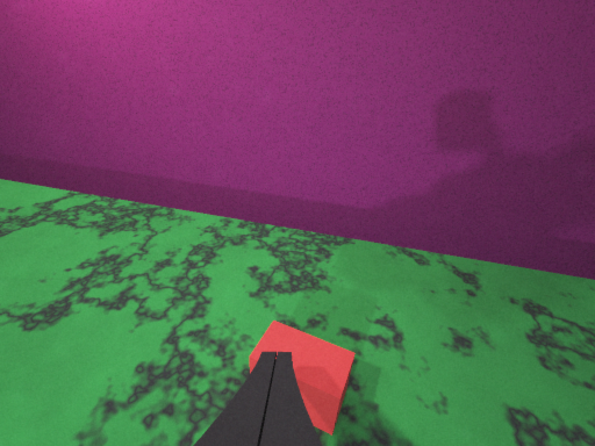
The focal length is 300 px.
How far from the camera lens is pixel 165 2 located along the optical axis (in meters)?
0.57

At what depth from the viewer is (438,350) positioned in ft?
0.75

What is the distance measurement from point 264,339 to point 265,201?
1.841 feet

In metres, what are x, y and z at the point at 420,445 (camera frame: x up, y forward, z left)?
(-0.128, 0.173, -0.070)

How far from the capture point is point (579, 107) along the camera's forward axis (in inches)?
19.65

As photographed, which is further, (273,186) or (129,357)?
(273,186)

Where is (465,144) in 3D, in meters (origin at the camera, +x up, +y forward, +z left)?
(0.148, 0.566, -0.317)

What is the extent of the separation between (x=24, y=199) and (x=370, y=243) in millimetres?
451

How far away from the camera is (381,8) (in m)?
0.50

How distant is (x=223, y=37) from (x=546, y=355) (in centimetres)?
65.9

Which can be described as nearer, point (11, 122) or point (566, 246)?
point (566, 246)

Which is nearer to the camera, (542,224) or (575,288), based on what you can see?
(575,288)

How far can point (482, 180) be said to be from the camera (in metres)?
0.59

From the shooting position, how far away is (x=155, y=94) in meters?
0.66

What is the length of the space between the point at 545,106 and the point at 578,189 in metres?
0.18

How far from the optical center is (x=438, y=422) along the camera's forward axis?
0.18 metres

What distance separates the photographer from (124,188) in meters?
0.81

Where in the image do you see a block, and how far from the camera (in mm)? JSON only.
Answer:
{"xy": [312, 371], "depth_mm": 168}
